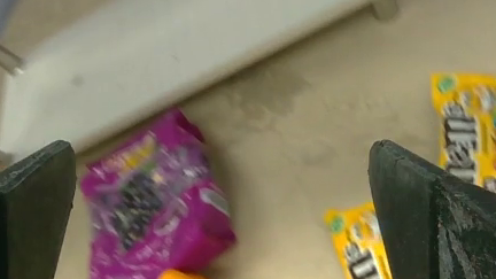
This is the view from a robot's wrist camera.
(1) Coming at the yellow packet at (470,97) from the same side as the purple pouch: is that the right or left in the camera image?
Solution: Left.
(2) Would shifting the yellow packet at (470,97) to the left, in the camera's view, reduce its clearance from the purple pouch?
Solution: Yes.
